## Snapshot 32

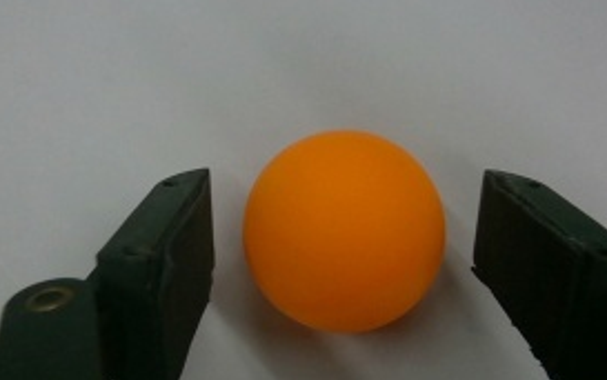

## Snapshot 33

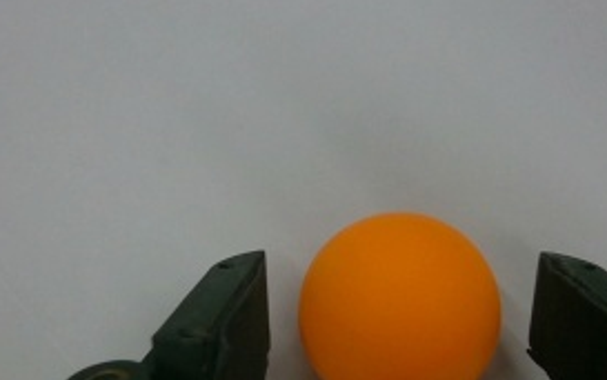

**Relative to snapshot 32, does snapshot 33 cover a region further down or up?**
up

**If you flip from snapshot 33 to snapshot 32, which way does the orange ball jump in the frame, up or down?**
up

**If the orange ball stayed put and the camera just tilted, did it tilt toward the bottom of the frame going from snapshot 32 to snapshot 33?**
no

